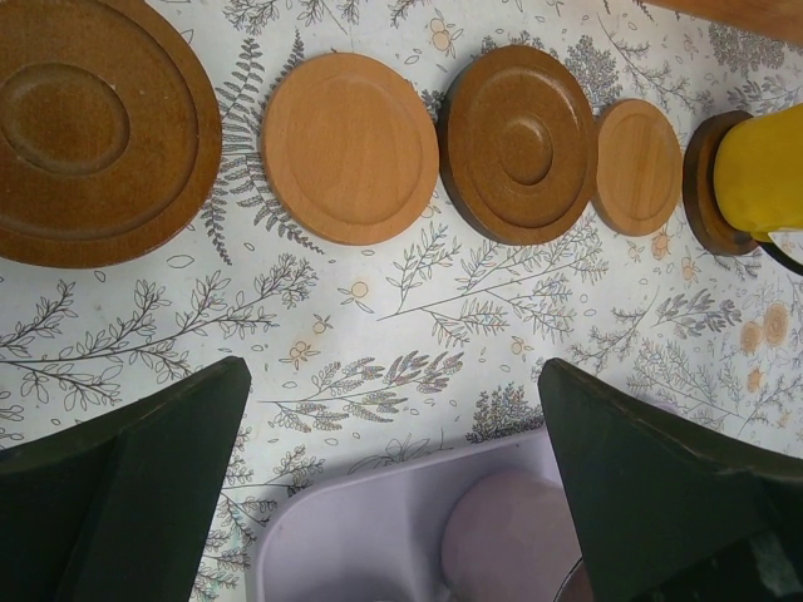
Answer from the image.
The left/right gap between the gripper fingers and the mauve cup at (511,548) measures 54 mm right.
